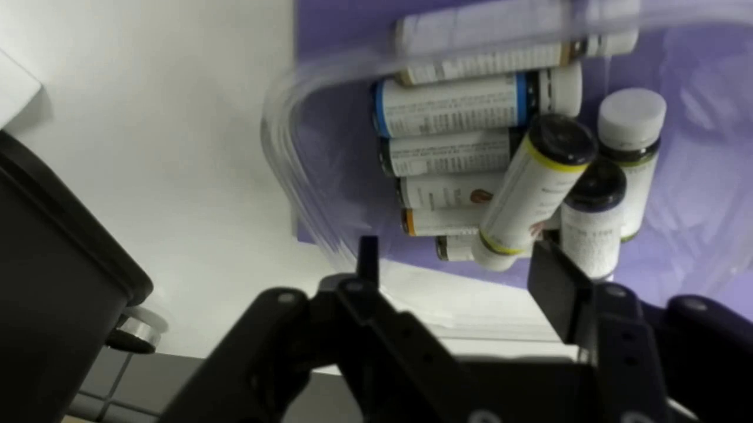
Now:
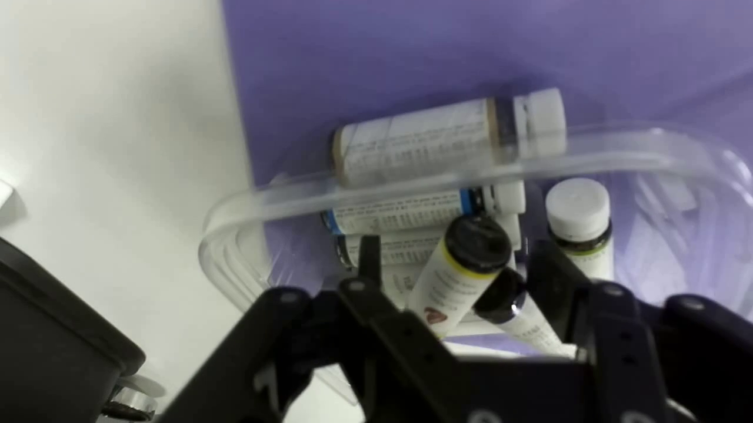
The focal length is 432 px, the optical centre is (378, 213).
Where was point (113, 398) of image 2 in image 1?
[118, 327]
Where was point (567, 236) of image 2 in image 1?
[618, 144]
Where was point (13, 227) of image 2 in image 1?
[36, 130]
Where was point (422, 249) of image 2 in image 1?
[468, 155]
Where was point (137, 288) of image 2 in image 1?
[156, 207]
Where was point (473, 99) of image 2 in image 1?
out of view
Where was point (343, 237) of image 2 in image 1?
[388, 140]
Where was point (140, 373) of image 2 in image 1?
[146, 306]
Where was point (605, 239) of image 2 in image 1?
[651, 151]
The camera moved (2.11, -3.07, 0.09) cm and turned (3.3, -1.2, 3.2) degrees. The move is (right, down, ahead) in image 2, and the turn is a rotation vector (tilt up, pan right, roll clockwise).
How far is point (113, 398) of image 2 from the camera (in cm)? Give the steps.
In image 1: (118, 327)
Lens distortion: small
Without the rotation = (118, 327) rotated by (-3.3, 1.2, -3.2) degrees = (133, 367)
Shift in y = 367 - 398 = -31 px
Pixels from centre = 367 - 213 = 154 px
Depth = (focal length · move down - pixels from centre · move ahead) / shift = (432 · (-3.07) - 154 · 0.09) / (-31) = (-1326.24 - 13.86) / (-31) = -1340.1 / (-31) = 43.2 cm
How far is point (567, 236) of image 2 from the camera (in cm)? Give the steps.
In image 1: (618, 144)
Lens distortion: small
Without the rotation = (618, 144) rotated by (-3.3, 1.2, -3.2) degrees = (624, 155)
Shift in y = 155 - 236 = -81 px
Pixels from centre = 155 - 213 = -58 px
Depth = (focal length · move down - pixels from centre · move ahead) / shift = (432 · (-3.07) - (-58) · 0.09) / (-81) = (-1326.24 - (-5.22)) / (-81) = -1321.02 / (-81) = 16.3 cm
